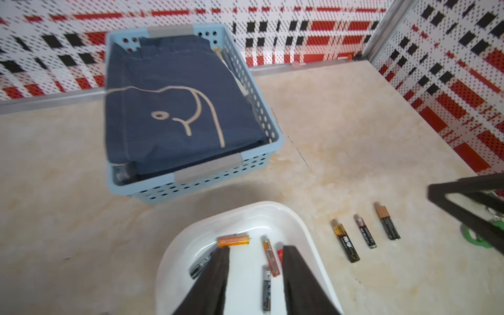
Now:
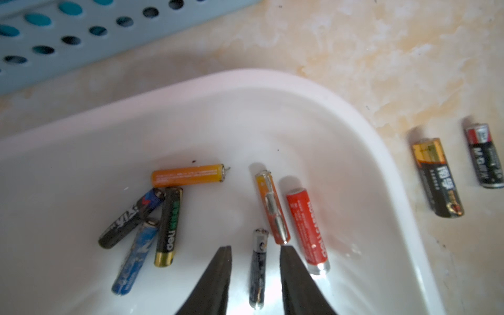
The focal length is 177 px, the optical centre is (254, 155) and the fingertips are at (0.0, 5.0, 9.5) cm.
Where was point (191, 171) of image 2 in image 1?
[235, 239]
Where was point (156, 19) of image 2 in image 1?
[226, 176]
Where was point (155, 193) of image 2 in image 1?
[219, 249]
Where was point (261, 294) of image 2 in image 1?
[269, 305]
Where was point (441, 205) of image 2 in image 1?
[349, 256]
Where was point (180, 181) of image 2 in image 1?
[230, 243]
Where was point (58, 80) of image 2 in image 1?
[178, 197]
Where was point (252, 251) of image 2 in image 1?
[263, 280]
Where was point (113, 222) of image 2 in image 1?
[197, 264]
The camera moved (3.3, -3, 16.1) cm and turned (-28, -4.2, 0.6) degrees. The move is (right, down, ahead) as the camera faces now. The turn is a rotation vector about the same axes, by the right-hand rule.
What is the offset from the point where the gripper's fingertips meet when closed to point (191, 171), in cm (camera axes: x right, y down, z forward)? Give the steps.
Same point in image 1: (235, 239)
Lens distortion: small
With the camera's turn undone = (235, 239) rotated by (28, 4.2, -0.6) degrees = (250, 147)
Parallax in x = 250 - 191 = 59 px
Pixels from centre = 250 - 254 = -4 px
Depth = (focal length * move right - pixels from centre * move ahead) / parallax = (177 * 3.3 - (-4) * 16.1) / 59 = (584.1 - (-64.4)) / 59 = 648.5 / 59 = 11.0 cm
Right of the camera = (x - centre x) * depth / focal length = (191 - 254) * 11.0 / 177 = -3.9 cm
Down from the camera = (y - centre y) * depth / focal length = (171 - 155) * 11.0 / 177 = 1.0 cm
Offset = (right, down, depth) - fingertips = (-3.9, 1.0, 11.0) - (0.0, 5.0, 9.5) = (-3.9, -4.0, 1.5) cm
Between the fingers? no
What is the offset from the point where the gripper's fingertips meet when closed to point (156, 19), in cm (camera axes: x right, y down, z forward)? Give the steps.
Same point in image 1: (226, 176)
Lens distortion: small
With the camera's turn undone = (226, 176) rotated by (28, 4.2, -0.6) degrees = (238, 87)
Parallax in x = 238 - 156 = 82 px
Pixels from centre = 238 - 254 = -16 px
Depth = (focal length * move right - pixels from centre * move ahead) / parallax = (177 * 3.3 - (-16) * 16.1) / 82 = (584.1 - (-257.6)) / 82 = 841.7 / 82 = 10.3 cm
Right of the camera ~ -5.7 cm
Down from the camera ~ -7.4 cm
Offset = (right, down, depth) - fingertips = (-5.7, -7.4, 10.3) - (0.0, 5.0, 9.5) = (-5.7, -12.4, 0.8) cm
Between the fingers? no
